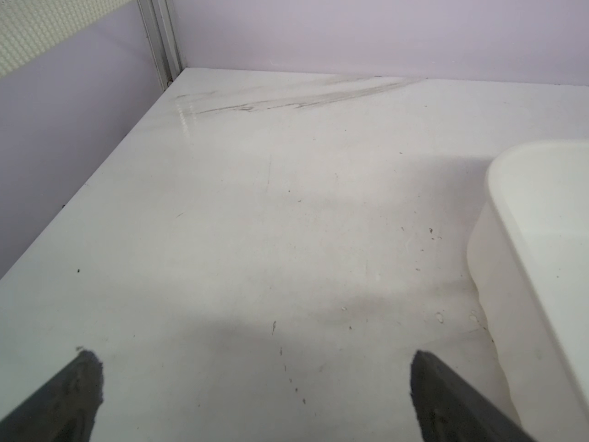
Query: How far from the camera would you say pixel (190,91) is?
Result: 36.7 cm.
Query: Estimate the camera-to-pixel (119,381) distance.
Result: 16.8 cm.
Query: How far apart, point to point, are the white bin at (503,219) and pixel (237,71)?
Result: 35.4 cm.
